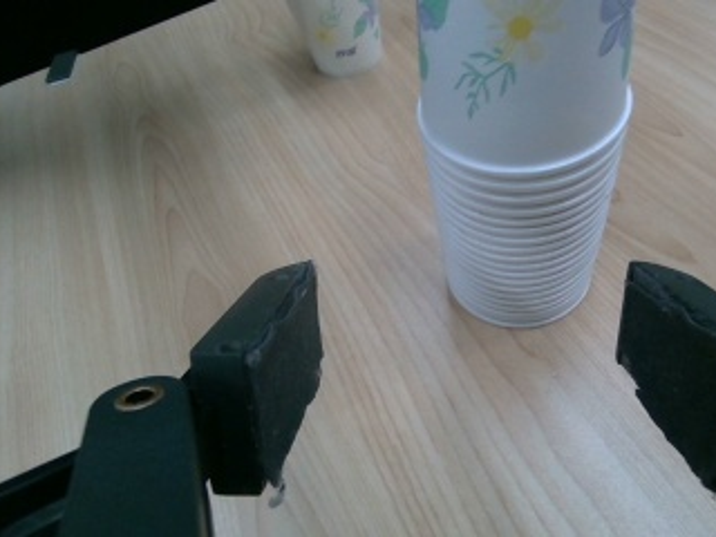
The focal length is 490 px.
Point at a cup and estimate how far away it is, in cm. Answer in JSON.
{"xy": [338, 23], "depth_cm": 33.0}
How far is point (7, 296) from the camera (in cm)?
28.5
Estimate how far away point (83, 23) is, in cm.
45.7
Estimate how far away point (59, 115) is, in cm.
38.9
